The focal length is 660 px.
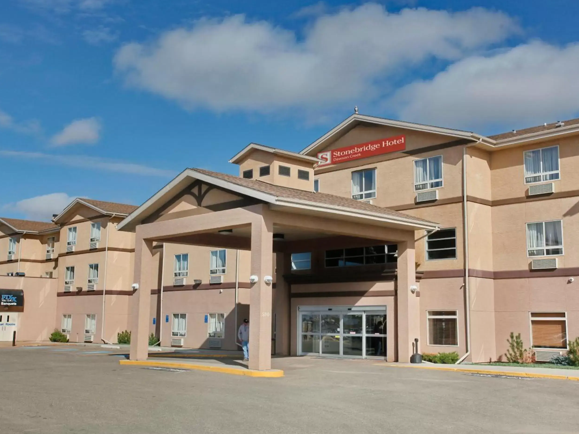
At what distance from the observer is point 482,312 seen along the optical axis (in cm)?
2454

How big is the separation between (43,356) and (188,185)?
9920 millimetres

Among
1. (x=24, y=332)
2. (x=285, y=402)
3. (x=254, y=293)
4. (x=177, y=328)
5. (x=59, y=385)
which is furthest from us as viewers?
(x=24, y=332)

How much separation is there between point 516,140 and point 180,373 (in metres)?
15.0

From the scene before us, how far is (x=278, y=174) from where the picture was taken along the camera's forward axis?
2679cm

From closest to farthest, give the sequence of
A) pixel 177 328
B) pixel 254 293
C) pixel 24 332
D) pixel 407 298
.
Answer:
pixel 254 293 → pixel 407 298 → pixel 177 328 → pixel 24 332

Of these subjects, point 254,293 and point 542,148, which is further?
point 542,148

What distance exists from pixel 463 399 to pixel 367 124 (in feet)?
54.5

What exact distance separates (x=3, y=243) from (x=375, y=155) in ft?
118

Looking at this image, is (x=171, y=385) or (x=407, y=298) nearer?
(x=171, y=385)

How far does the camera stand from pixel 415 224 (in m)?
23.0

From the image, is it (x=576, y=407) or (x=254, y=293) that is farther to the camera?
(x=254, y=293)

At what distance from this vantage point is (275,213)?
1966cm

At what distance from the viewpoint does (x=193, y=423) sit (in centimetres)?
1031

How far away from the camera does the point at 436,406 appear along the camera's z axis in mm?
12798

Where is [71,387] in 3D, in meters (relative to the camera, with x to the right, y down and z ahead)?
(-4.86, 3.81, 14.86)

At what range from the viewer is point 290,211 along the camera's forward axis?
65.1 feet

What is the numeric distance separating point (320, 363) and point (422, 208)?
7.67 metres

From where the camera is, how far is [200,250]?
36174 millimetres

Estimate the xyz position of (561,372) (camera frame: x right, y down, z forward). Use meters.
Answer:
(8.01, 4.59, 19.24)

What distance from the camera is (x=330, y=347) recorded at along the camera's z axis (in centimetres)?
2638

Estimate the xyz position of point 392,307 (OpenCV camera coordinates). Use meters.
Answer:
(3.79, 3.34, 24.28)

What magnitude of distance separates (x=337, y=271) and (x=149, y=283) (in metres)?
7.43
